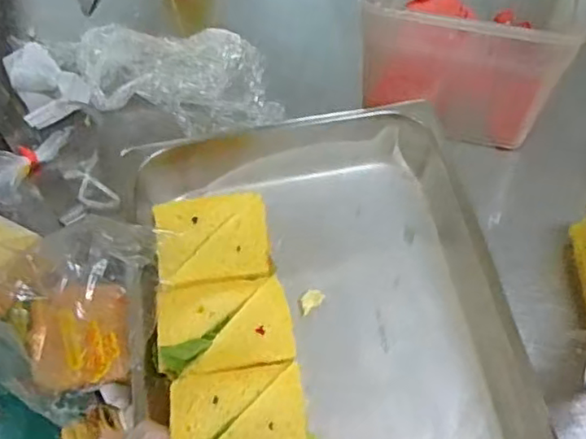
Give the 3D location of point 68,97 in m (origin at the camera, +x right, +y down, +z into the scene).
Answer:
(-0.251, -0.135, 0.714)

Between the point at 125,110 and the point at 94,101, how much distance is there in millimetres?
46

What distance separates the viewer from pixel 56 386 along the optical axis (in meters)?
0.50

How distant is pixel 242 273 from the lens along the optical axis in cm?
56.1

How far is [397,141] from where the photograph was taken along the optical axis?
26.10 inches

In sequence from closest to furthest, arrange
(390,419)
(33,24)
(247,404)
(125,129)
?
(247,404)
(390,419)
(125,129)
(33,24)

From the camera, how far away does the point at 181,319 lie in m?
0.54

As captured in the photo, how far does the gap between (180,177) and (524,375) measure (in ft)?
1.25

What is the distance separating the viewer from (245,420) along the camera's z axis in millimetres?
490

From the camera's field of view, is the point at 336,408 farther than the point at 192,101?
No

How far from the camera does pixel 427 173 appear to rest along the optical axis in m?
0.66

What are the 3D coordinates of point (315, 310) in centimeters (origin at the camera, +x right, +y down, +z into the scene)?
(2.2, 8.9, 60.5)

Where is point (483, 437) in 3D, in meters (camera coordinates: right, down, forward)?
(0.165, 0.190, 0.532)

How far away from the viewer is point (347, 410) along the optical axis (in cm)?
55.6

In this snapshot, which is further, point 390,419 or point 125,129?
point 125,129

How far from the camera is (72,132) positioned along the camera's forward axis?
71.9cm

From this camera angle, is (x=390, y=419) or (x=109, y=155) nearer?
(x=390, y=419)

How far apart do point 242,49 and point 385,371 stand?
411 millimetres

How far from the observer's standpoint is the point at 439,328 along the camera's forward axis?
588mm

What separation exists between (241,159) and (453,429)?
0.34m

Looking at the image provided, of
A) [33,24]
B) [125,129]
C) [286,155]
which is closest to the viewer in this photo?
[286,155]

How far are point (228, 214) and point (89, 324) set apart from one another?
157 millimetres

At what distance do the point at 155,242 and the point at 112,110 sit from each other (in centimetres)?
25.3
